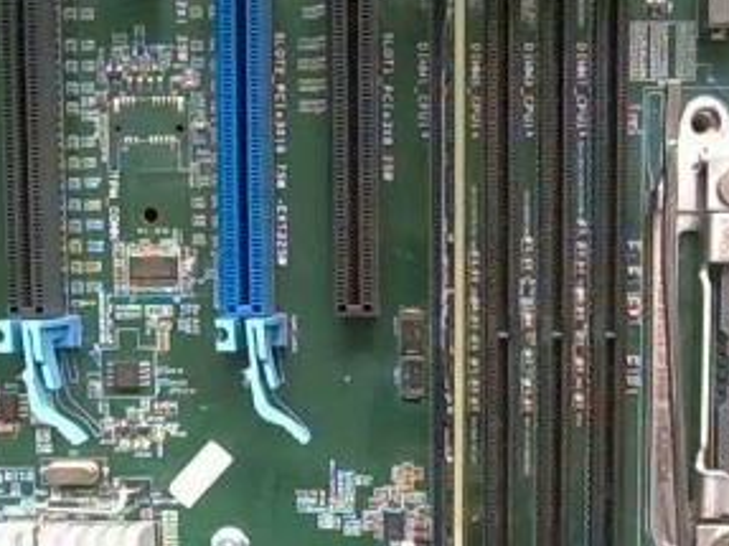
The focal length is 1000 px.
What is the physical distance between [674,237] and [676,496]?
0.05 m

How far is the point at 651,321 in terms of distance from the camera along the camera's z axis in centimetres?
19.3

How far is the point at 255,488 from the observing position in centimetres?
19.7

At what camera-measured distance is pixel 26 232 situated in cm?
19.7

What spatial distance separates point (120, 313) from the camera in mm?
199

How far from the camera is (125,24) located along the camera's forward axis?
20.0 cm

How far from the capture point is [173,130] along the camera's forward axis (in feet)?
0.65

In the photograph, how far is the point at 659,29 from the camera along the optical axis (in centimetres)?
19.4

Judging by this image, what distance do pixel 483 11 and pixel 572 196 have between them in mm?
39

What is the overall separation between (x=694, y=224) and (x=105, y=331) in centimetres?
11.7

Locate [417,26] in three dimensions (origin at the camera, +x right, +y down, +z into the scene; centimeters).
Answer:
(1.1, -4.7, 19.7)

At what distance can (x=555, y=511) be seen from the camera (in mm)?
191

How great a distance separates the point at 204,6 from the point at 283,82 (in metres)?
0.02

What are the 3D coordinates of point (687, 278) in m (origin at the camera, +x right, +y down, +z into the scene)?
(0.063, 0.001, 0.192)

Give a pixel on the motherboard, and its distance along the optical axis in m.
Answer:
[186,143], 0.199 m
